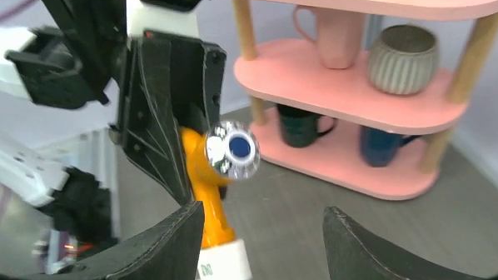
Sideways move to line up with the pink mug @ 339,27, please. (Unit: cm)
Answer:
11 centimeters right
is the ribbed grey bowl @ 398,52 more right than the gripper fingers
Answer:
Yes
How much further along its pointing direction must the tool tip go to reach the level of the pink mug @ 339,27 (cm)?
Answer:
Approx. 41 centimeters
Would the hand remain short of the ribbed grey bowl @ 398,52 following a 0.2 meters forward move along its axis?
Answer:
Yes
